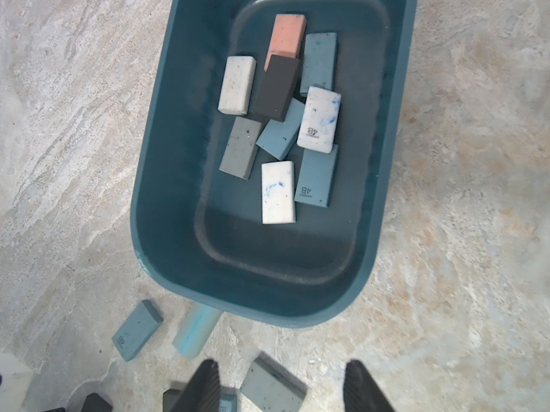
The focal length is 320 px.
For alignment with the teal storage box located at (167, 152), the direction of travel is left.
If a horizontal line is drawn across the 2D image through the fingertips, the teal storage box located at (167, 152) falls above it.
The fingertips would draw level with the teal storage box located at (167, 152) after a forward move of 15.9 cm.
